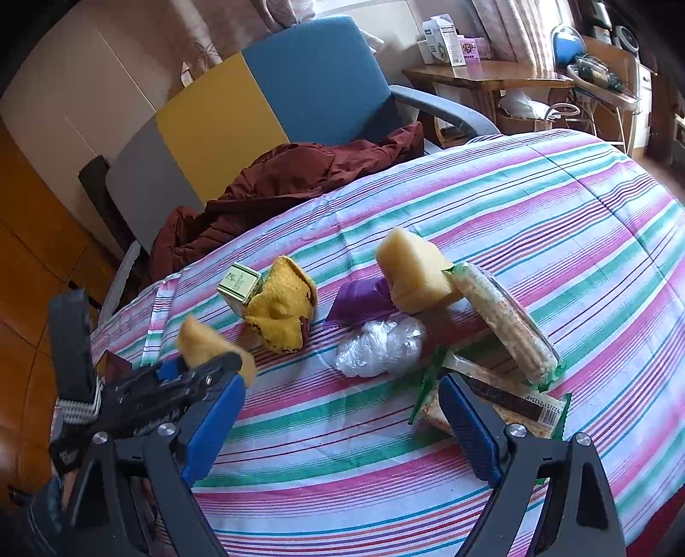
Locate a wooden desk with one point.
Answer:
(484, 77)

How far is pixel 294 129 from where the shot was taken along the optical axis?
0.700 m

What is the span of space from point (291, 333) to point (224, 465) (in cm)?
14.4

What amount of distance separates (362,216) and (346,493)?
28.8cm

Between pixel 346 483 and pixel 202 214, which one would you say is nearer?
pixel 346 483

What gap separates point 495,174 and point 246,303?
1.096ft

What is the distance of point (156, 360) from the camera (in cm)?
32.6

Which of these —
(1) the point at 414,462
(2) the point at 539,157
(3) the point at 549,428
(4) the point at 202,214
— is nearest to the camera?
(3) the point at 549,428

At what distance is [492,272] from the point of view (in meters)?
0.207

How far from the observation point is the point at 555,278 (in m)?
0.178

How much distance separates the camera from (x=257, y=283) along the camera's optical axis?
0.219 m

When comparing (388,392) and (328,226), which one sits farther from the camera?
(328,226)

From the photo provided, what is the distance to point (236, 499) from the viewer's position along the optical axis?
0.169 metres

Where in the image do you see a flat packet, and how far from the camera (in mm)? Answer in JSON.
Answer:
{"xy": [514, 407], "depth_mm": 127}

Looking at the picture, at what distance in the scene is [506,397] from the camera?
0.436 feet

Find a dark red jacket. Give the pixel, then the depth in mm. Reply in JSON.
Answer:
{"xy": [278, 180], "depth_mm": 445}

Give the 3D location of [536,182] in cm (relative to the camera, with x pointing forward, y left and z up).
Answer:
(24.1, -24.9, 15.0)

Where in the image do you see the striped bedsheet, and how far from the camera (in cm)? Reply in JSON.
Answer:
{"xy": [557, 206], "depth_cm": 21.2}

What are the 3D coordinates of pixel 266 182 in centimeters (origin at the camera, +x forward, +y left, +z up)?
(45.0, 14.0, 22.2)

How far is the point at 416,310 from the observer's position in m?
0.181

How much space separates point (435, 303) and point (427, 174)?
0.748ft
